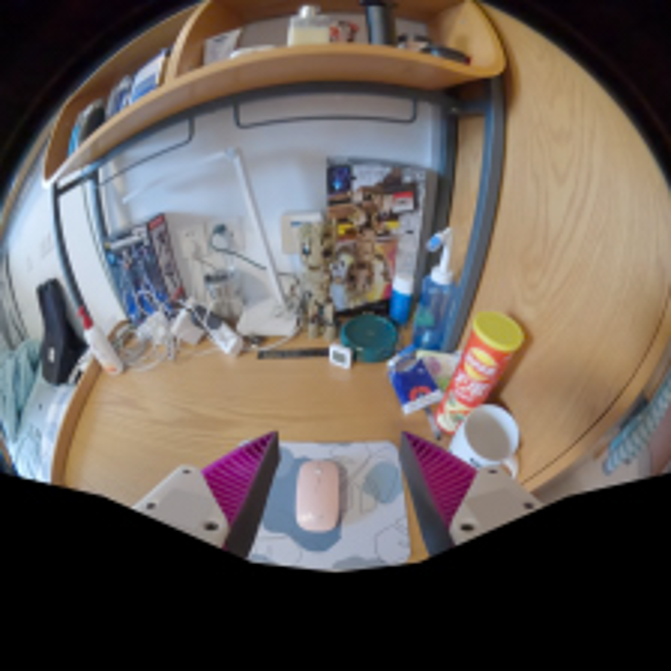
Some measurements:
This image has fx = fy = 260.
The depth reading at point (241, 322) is 602 mm.
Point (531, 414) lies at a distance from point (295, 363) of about 445 mm.
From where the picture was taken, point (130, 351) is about 548 mm away.
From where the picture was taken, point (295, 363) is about 534 mm away.
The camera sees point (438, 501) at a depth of 80 mm.
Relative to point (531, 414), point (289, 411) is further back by 169 mm.
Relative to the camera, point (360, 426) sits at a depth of 423 mm.
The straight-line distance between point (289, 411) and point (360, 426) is 129 mm.
